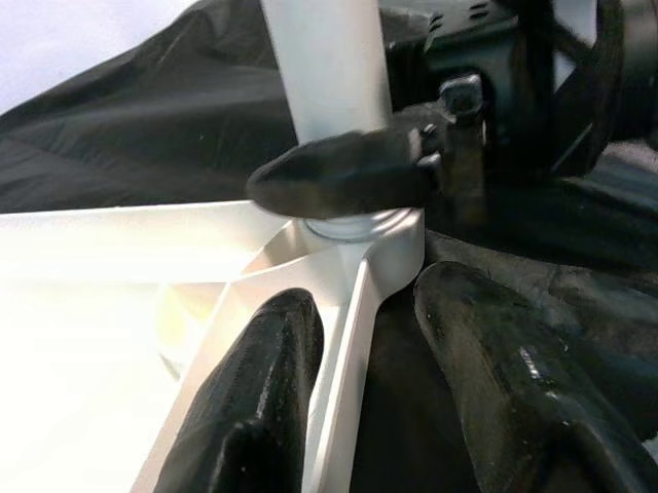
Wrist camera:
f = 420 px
farther from viewpoint the spot at pixel (610, 218) vs the spot at pixel (79, 121)	the spot at pixel (79, 121)
deeper object, the spot at pixel (69, 175) vs the spot at pixel (363, 172)	the spot at pixel (69, 175)
straight-line distance the spot at pixel (79, 121) to the spot at pixel (610, 218)	41.7 centimeters
proximity winner the spot at pixel (519, 34) vs the spot at pixel (211, 126)	the spot at pixel (519, 34)
the spot at pixel (389, 247) camera range	15.8 centimeters
distance from the spot at pixel (389, 247) to the spot at pixel (363, 172)	4.3 centimeters
the spot at pixel (519, 34) → the spot at pixel (69, 175) length	32.1 centimeters
